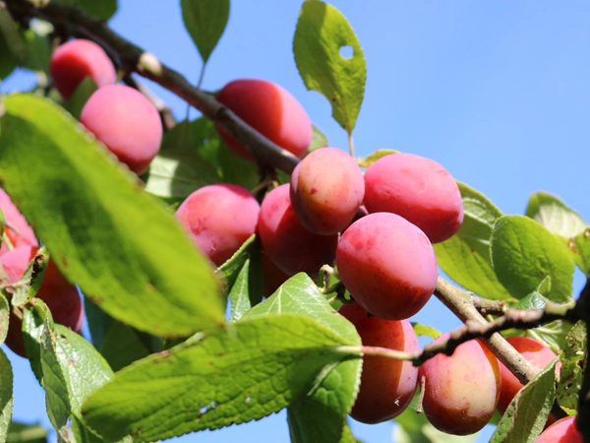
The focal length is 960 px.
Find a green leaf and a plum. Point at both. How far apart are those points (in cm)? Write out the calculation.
Green leaf: at (54, 381), depth ~ 41.0 cm
Plum: at (383, 370), depth ~ 41.1 cm
Offset across the image ~ 14.0 cm
Depth offset = 41.1 - 41.0 = 0.1 cm
Straight-line distance = sqrt(offset across the image**2 + depth offset**2) = sqrt(14.0**2 + 0.1**2) = 14.0 cm
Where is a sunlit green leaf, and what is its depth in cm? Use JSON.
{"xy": [473, 247], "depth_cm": 53.8}
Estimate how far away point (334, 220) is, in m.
0.429
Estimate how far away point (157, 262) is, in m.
0.293
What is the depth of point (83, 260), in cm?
31.5
